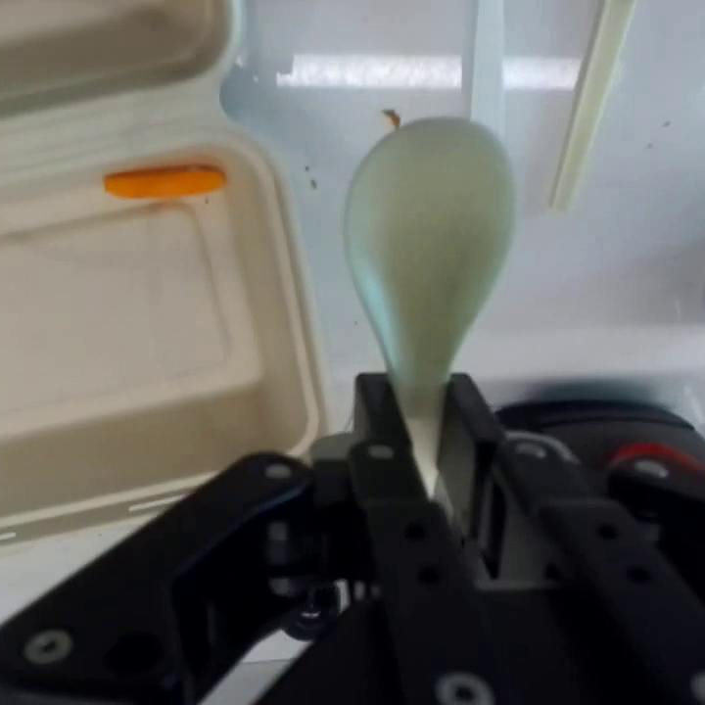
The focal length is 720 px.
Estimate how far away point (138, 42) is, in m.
0.237
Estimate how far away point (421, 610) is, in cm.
8.1
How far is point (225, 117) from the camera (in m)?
0.232
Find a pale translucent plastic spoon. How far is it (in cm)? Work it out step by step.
Pixel: (428, 216)
Edge pixels: (382, 350), (464, 120)
Size in the image = sqrt((464 - 382)**2 + (350 - 120)**2) = 244 px
Real size ~ 5.8 cm
Distance = focal length * real size / size in the image = 720 * 5.8 / 244 = 17.1 cm
